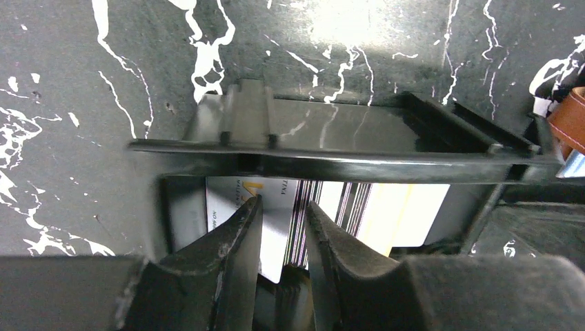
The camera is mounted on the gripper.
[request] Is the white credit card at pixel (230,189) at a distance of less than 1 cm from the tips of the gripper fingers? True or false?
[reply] false
